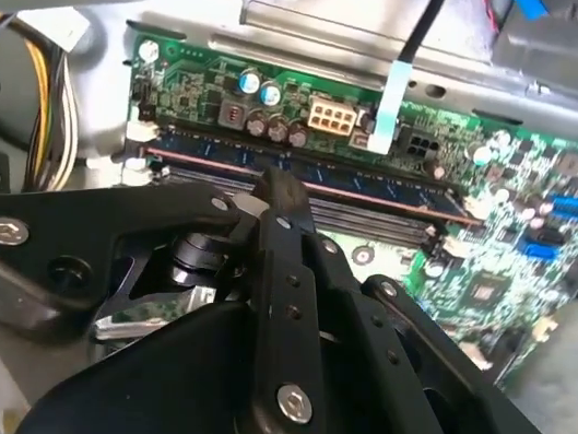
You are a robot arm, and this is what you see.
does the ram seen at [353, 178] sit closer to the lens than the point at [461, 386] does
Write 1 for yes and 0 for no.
0
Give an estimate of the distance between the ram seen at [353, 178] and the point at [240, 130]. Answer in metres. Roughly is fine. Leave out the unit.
0.05
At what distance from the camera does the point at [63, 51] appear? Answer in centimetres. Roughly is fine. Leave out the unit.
17
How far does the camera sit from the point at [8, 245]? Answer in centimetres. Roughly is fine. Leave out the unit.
6
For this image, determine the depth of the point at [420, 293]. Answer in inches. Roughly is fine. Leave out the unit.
9
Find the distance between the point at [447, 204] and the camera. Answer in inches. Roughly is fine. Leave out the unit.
7
